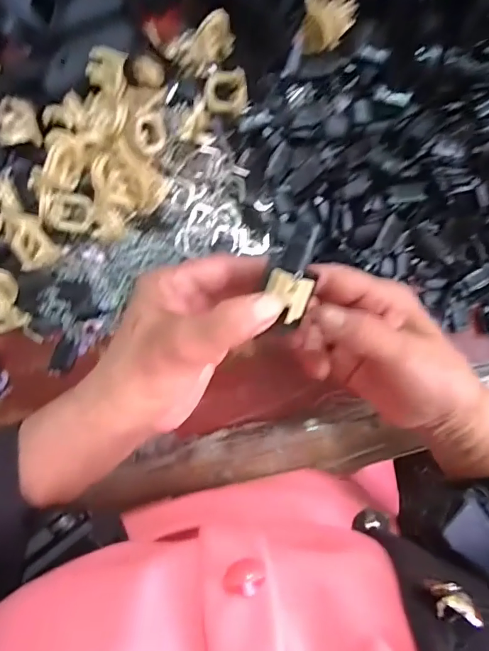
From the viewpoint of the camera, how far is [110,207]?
274 mm

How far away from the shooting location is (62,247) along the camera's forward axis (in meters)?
0.28

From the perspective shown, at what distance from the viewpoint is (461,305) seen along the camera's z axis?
0.32 meters

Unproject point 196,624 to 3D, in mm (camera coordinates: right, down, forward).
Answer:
(-15, 95, 132)

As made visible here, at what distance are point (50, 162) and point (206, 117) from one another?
0.329 ft

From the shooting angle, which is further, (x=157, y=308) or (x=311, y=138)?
(x=311, y=138)

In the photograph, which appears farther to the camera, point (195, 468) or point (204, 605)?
point (195, 468)

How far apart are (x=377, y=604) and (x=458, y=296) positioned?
243 millimetres

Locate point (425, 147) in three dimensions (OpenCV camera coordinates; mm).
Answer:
(118, -116, 283)

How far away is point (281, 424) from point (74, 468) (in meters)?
0.15

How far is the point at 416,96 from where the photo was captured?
0.29 m

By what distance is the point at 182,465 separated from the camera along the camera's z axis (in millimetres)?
288

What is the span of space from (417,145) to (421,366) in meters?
0.16

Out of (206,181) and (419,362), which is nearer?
(419,362)

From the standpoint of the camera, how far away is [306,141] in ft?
0.97

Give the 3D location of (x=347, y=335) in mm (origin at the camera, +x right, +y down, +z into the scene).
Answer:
(51, 5, 213)

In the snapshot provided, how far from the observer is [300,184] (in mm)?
294

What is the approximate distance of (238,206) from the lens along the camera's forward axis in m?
0.30

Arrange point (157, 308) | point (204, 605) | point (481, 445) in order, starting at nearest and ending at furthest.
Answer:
1. point (204, 605)
2. point (157, 308)
3. point (481, 445)

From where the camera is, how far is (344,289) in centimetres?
23.6

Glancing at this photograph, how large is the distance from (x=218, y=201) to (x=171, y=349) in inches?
5.82

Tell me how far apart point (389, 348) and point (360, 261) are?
111 millimetres

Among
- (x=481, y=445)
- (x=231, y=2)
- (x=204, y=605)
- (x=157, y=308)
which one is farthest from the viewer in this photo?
(x=231, y=2)
